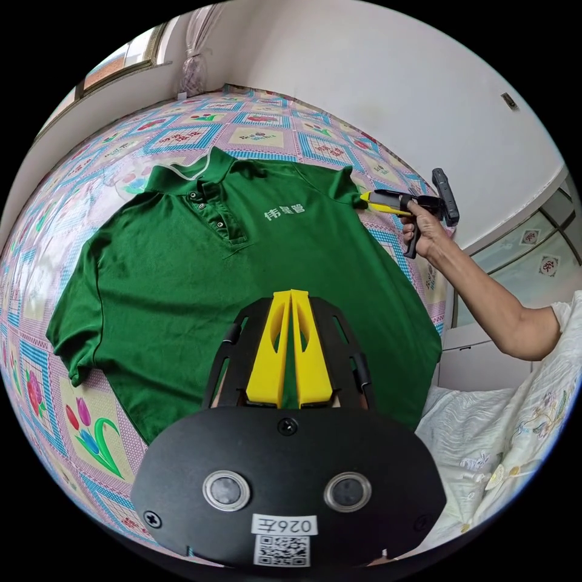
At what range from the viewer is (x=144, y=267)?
196 mm

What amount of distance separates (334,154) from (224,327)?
68.2cm

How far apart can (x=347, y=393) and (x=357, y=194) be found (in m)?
0.449

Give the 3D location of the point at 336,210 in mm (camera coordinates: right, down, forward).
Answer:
(95, -194, 350)

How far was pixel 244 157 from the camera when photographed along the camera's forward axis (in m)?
0.349

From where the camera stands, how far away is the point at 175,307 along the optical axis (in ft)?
0.640

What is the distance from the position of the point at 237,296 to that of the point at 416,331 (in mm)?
370

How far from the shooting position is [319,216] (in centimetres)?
32.5

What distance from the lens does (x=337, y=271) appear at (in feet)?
0.946

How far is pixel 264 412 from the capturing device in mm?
50

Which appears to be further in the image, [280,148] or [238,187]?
[280,148]

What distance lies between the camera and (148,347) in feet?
0.548

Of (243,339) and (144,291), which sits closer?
(243,339)

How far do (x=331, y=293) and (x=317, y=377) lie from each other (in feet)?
0.695

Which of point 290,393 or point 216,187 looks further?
point 216,187

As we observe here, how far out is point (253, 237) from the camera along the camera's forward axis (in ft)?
0.851

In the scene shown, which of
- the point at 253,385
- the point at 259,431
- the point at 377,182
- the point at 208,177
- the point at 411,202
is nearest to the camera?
the point at 259,431

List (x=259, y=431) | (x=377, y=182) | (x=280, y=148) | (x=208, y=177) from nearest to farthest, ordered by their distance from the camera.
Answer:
(x=259, y=431) → (x=208, y=177) → (x=280, y=148) → (x=377, y=182)

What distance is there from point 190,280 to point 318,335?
204mm

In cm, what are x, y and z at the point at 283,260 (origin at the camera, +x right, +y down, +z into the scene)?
(-1.6, -5.6, 26.2)

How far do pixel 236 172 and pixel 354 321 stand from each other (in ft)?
1.248

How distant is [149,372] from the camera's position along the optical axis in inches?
6.13

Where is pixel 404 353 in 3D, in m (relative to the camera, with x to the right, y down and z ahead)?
(0.216, 0.113, 0.282)
